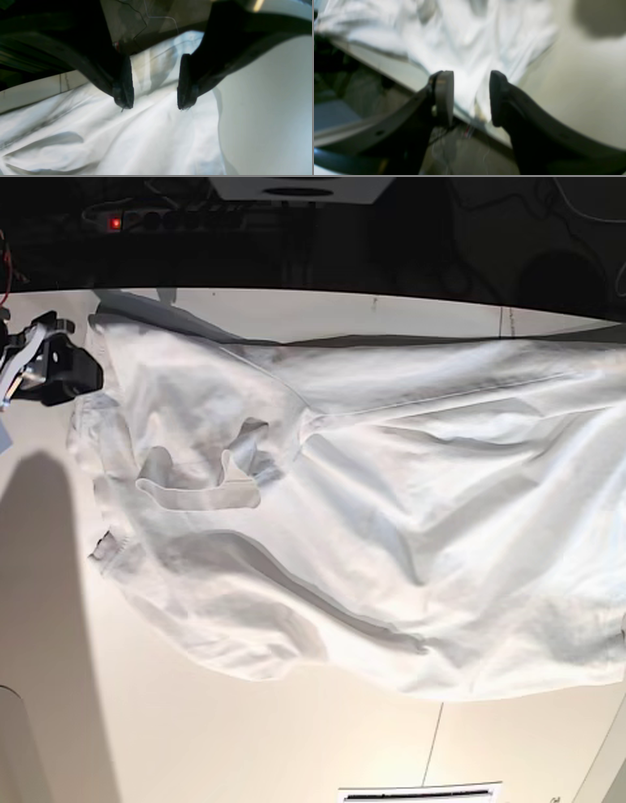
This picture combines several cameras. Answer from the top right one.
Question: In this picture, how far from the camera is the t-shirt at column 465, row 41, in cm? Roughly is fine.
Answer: Estimated at 22 centimeters.

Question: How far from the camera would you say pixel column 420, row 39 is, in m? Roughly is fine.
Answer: It's 0.25 meters away.

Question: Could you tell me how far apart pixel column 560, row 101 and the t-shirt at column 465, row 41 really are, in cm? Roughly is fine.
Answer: Roughly 16 centimeters.

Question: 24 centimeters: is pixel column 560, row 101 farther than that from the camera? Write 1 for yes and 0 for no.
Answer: 0

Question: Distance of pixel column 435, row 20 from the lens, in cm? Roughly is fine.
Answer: Its depth is about 24 centimeters.

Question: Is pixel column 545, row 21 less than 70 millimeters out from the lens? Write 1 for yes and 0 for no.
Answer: 0

